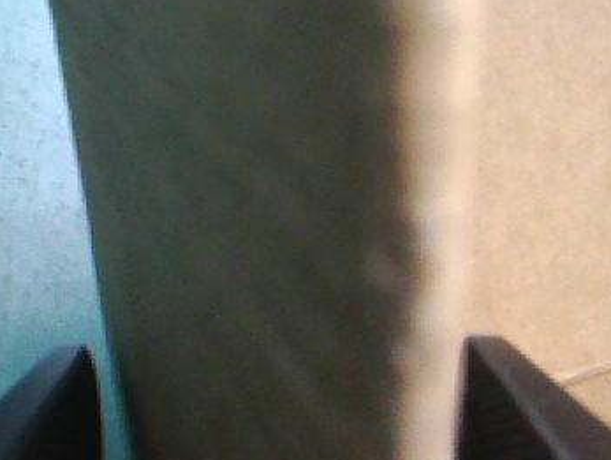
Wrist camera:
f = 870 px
Q: What's the distance between the spot at pixel [44, 233] and the spot at pixel [81, 406] (metres)? Round it.
A: roughly 0.27m
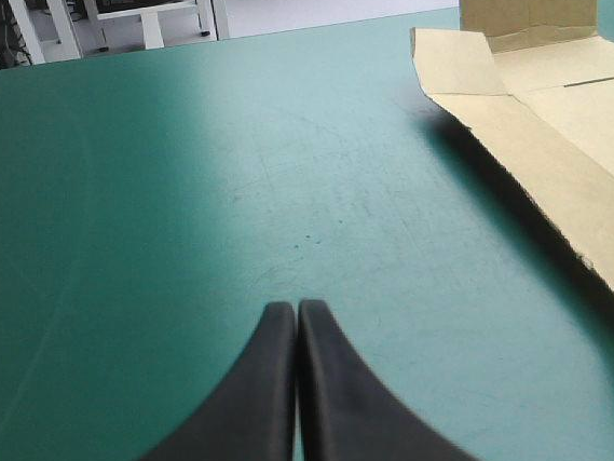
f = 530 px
Q: What's the distance between the spot at pixel [112, 370] and the spot at pixel [411, 327] (metres)? Round it.
A: roughly 0.18m
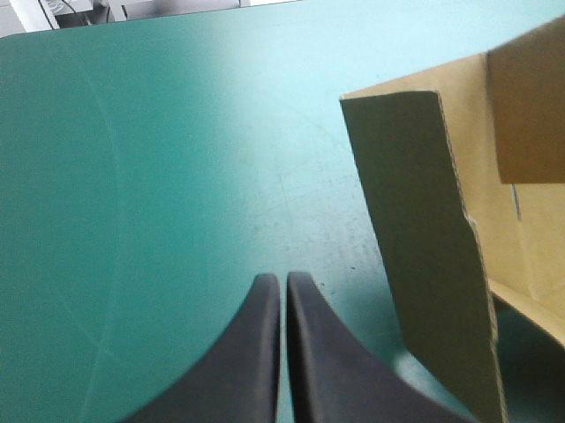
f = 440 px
Q: What's the distance between the spot at pixel [476, 121] and the spot at pixel [123, 192] (metres)? Round it.
A: roughly 0.33m
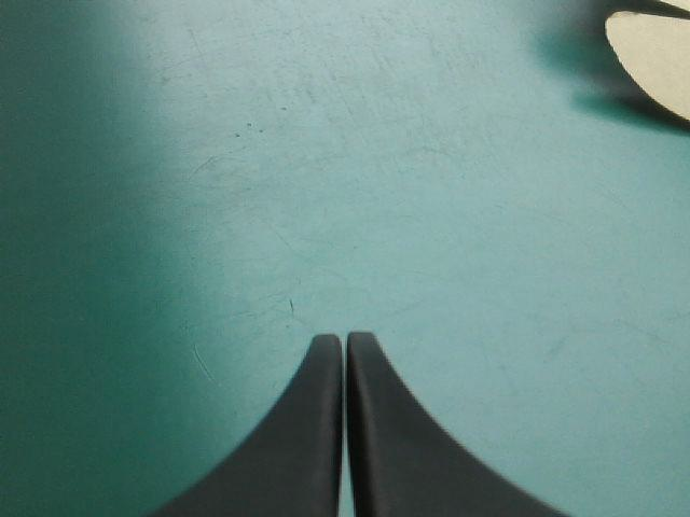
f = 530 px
Q: What's the distance between the spot at pixel [47, 458] and the spot at pixel [536, 410] (metres)? Round it.
A: roughly 0.23m
